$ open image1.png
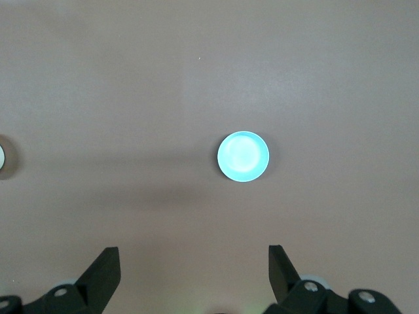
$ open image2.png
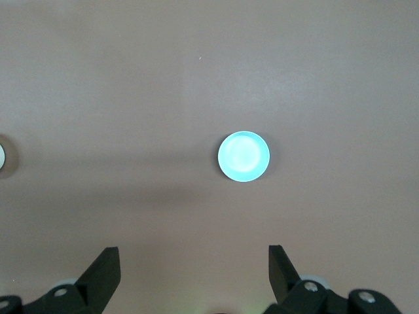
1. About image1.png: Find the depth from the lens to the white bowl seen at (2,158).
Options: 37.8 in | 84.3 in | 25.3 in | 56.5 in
25.3 in
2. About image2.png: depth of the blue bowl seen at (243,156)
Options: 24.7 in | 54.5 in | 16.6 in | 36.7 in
24.7 in
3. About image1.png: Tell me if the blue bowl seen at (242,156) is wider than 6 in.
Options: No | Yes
No
